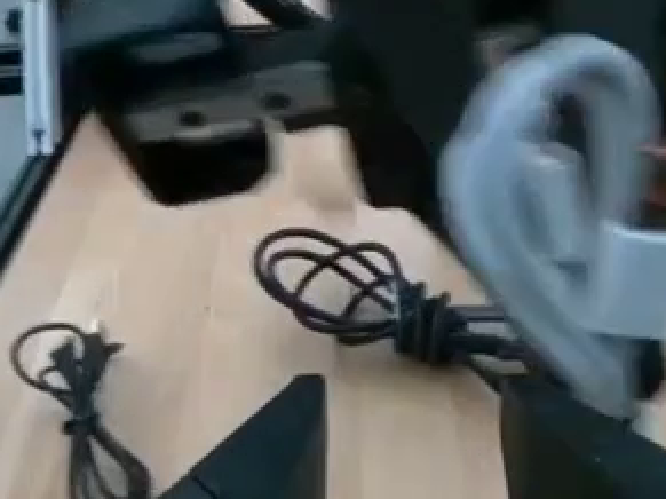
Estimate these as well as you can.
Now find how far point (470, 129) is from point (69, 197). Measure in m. approx. 0.486 m
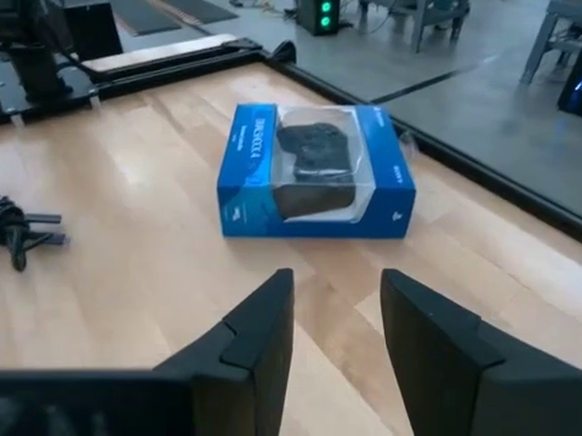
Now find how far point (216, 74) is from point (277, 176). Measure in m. approx. 0.433 m
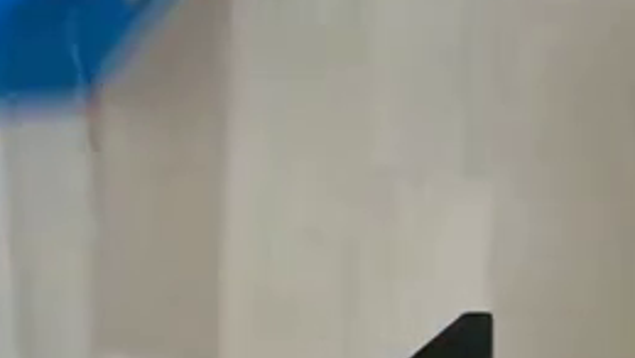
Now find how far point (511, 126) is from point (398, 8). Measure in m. approx. 0.052 m
